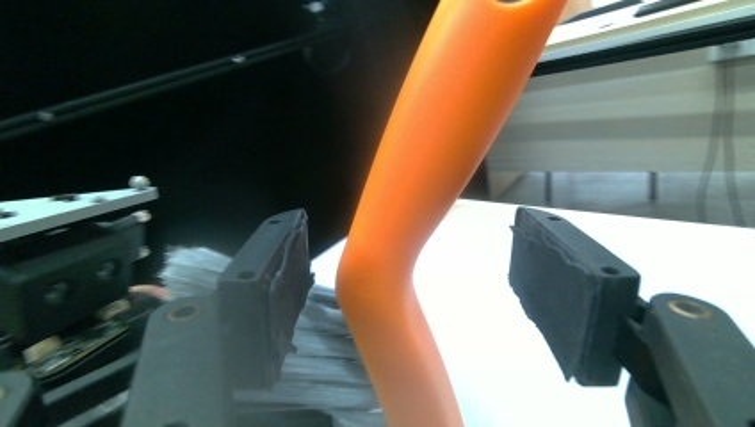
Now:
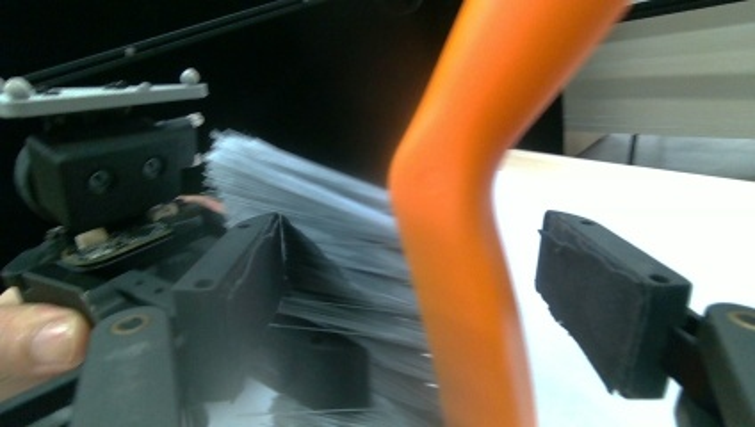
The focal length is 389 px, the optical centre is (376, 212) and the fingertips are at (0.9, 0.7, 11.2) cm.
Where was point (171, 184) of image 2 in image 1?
[124, 282]
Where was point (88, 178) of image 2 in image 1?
[44, 292]
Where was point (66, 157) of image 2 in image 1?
[26, 276]
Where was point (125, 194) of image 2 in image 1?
[80, 301]
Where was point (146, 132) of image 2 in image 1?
[99, 238]
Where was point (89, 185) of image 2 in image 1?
[46, 299]
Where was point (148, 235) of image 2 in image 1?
[104, 336]
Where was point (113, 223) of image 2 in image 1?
[66, 329]
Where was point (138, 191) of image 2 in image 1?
[92, 295]
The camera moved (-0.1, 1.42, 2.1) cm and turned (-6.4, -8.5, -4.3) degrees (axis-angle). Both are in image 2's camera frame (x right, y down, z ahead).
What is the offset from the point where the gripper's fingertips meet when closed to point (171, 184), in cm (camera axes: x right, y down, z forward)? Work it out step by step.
Same point in image 1: (124, 282)
Lens distortion: small
Without the rotation = (124, 282) rotated by (6.4, 8.5, 4.3) degrees = (199, 219)
Shift in y = 219 - 184 = 35 px
Pixels from centre = 219 - 212 = 7 px
Depth = (focal length × move down - pixels from centre × move ahead) / shift = (389 × 1.42 - 7 × 2.1) / 35 = (552.38 - 14.7) / 35 = 537.68 / 35 = 15.4 cm
Right of the camera = (x - centre x) × depth / focal length = (171 - 376) × 15.4 / 389 = -8.1 cm
Down from the camera = (y - centre y) × depth / focal length = (184 - 212) × 15.4 / 389 = -1.1 cm
Offset = (right, down, depth) - fingertips = (-8.1, -1.1, 15.4) - (0.9, 0.7, 11.2) = (-9.0, -1.8, 4.2) cm
Is that point where the fingertips would close? no
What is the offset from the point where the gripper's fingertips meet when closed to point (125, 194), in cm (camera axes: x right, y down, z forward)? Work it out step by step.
Same point in image 1: (80, 301)
Lens distortion: small
Without the rotation = (80, 301) rotated by (6.4, 8.5, 4.3) degrees = (162, 232)
Shift in y = 232 - 194 = 38 px
Pixels from centre = 232 - 212 = 20 px
Depth = (focal length × move down - pixels from centre × move ahead) / shift = (389 × 1.42 - 20 × 2.1) / 38 = (552.38 - 42) / 38 = 510.38 / 38 = 13.4 cm
Right of the camera ≈ -8.8 cm
Down from the camera ≈ -0.6 cm
Offset = (right, down, depth) - fingertips = (-8.8, -0.6, 13.4) - (0.9, 0.7, 11.2) = (-9.7, -1.3, 2.2) cm
Is that point where the fingertips would close? no
